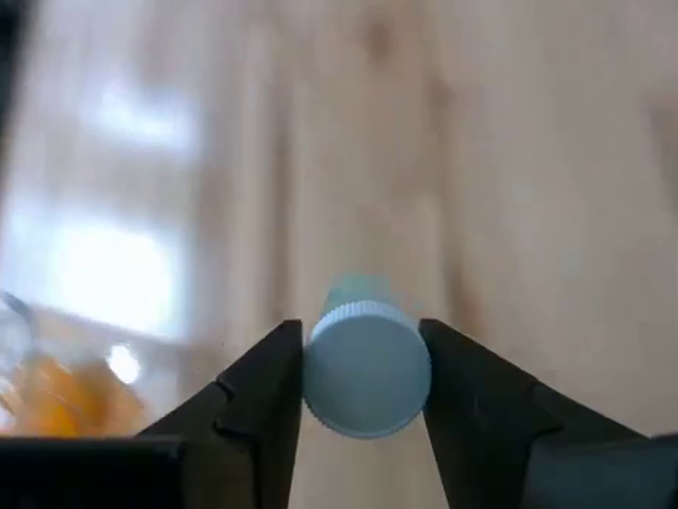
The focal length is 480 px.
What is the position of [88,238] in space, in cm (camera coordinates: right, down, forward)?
(-21.0, -1.4, 39.3)

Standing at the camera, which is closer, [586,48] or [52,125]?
[586,48]

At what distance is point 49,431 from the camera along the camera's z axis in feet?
0.951

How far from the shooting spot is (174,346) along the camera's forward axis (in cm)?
31.1

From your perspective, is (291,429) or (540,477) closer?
(540,477)

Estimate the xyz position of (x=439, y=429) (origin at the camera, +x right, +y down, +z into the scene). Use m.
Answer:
(0.018, 0.032, 0.088)

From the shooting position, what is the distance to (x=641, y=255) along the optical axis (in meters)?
0.198

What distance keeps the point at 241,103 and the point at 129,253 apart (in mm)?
141

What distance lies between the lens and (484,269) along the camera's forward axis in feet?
0.747

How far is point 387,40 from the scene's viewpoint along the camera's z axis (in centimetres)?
29.1

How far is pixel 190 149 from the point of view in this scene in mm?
357

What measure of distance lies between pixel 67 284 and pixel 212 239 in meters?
0.162

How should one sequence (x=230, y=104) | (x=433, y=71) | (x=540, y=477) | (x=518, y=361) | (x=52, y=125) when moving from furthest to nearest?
(x=52, y=125) → (x=230, y=104) → (x=433, y=71) → (x=518, y=361) → (x=540, y=477)

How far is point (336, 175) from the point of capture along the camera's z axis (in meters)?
0.285

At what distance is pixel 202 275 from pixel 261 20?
0.635 ft

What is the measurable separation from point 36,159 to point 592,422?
548 mm

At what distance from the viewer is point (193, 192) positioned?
342 mm

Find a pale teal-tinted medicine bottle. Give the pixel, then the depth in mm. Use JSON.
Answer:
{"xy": [362, 367], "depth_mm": 92}
